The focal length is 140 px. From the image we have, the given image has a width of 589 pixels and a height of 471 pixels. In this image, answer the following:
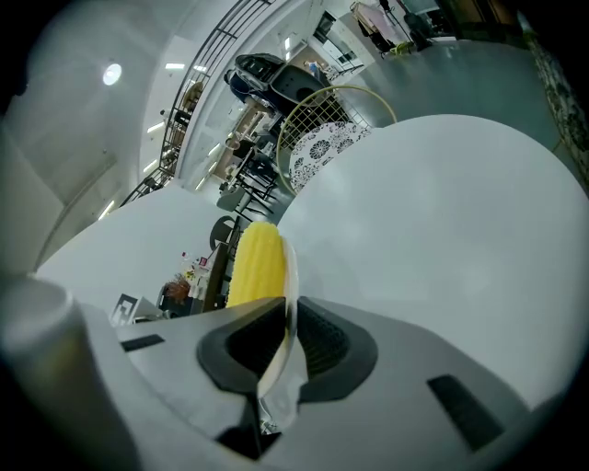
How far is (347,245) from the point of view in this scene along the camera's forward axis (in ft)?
0.563

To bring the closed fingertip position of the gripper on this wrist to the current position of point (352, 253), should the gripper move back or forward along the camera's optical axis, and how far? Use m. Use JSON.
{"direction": "forward", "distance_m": 0.056}

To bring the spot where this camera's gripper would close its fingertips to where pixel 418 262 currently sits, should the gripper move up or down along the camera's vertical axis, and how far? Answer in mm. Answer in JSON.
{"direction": "up", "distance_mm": 24}

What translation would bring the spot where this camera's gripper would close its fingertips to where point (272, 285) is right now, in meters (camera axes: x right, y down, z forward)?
(-0.011, -0.005, 0.011)

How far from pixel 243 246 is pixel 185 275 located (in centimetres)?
127.6

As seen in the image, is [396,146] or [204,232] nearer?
[396,146]

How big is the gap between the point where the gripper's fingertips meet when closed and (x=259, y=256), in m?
0.044

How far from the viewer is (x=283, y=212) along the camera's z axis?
1913 mm

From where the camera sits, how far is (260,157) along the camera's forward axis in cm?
264.9

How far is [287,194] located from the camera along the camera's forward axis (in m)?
2.074

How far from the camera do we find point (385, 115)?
123.1cm

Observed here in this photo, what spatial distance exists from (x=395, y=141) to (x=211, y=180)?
5882 mm

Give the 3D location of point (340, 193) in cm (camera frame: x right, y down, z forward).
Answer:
(7.5, -6.2, 21.6)

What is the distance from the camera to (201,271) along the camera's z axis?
87.7 cm

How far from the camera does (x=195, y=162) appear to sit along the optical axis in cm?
407.9

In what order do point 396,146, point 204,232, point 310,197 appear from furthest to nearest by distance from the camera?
point 204,232 > point 310,197 > point 396,146

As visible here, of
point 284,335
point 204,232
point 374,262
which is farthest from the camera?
point 204,232

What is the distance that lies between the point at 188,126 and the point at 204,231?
3.408m

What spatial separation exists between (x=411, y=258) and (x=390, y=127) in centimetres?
21.7

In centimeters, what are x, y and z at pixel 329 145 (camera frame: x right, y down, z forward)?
(16.5, -39.0, 56.5)

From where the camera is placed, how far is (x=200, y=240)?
2492 millimetres

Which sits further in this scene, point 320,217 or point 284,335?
point 320,217

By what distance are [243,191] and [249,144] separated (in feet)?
4.974

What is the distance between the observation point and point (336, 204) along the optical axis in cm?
21.3

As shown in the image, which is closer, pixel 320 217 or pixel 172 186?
pixel 320 217

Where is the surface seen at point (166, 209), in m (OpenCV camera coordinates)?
(-2.721, -0.478, 2.351)

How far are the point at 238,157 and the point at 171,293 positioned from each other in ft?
8.017
